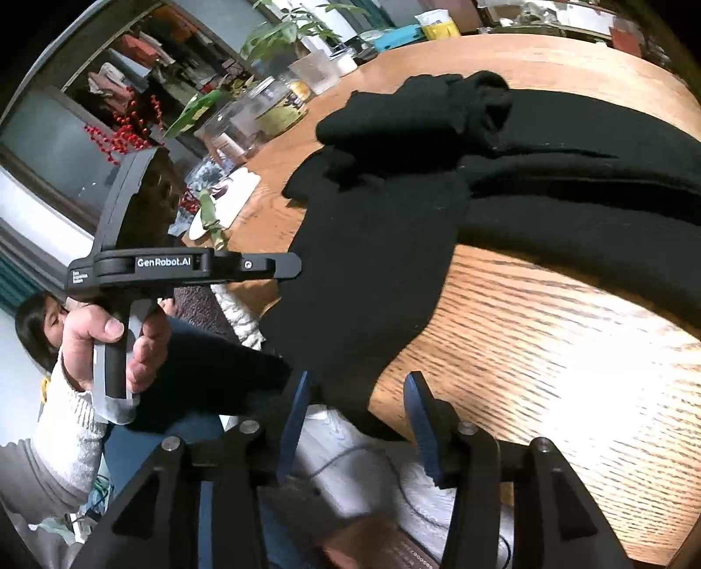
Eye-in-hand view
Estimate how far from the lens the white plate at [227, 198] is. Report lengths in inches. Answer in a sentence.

The distance between the camera and the white plate at [227, 198] comes out to 15.4in.

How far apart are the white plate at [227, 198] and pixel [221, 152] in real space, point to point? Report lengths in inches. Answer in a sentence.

The actual distance between the white plate at [227, 198] and pixel [221, 152] is close to 5.5in.

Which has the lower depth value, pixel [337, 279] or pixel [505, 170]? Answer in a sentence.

Looking at pixel [337, 279] and pixel [505, 170], what sits nearer the lens is pixel [505, 170].

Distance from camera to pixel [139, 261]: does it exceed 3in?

yes

